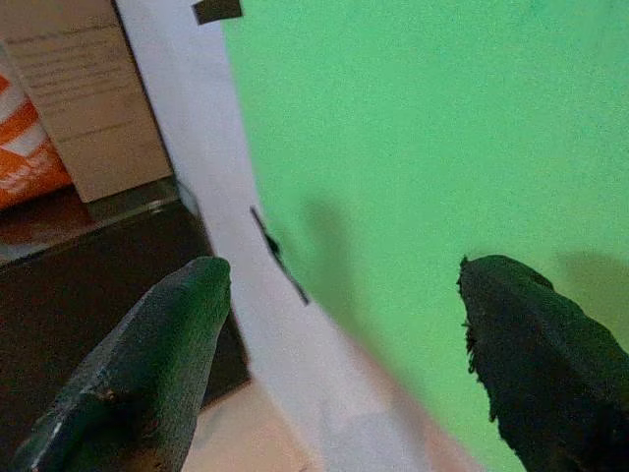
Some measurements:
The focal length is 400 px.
The estimated depth of point (183, 274) from the camera is nine centimetres.
The image puts point (513, 264) at a depth of nine centimetres.
Point (183, 274) lies at a distance from point (197, 379) of about two centimetres.
Point (304, 443) appears at a camera distance of seventy-nine centimetres.
